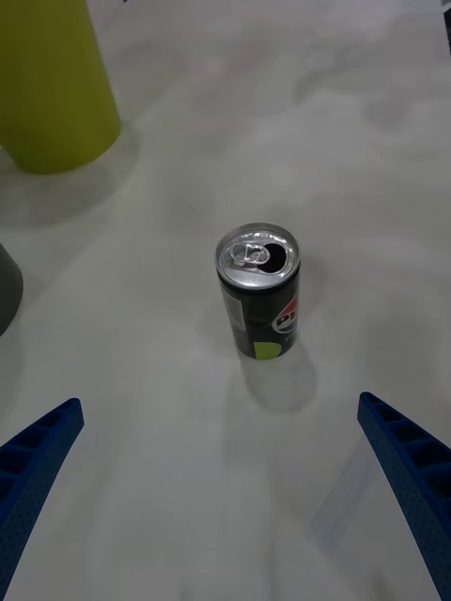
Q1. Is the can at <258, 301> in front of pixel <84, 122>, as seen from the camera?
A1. Yes

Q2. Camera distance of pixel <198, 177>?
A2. Approximately 17.1 in

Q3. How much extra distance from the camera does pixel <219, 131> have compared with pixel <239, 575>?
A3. Approximately 10.1 in

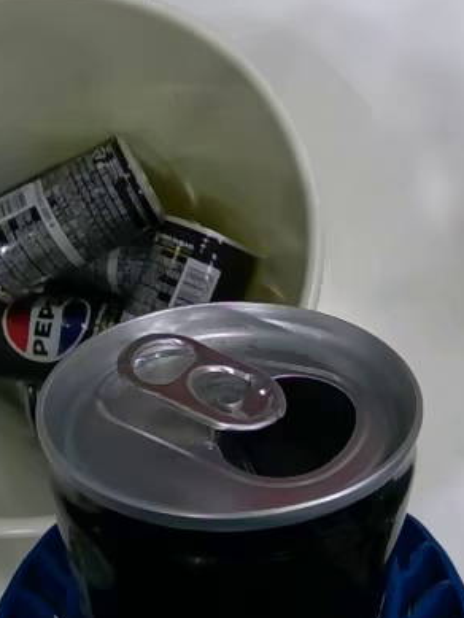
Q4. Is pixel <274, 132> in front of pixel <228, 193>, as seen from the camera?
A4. Yes

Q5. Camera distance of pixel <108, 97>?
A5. Approximately 11.9 in

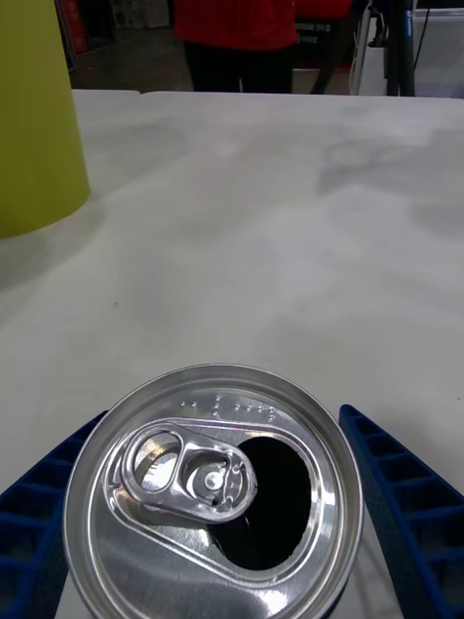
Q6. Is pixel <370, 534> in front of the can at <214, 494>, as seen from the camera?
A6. No

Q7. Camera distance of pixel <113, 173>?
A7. Approximately 17.9 in

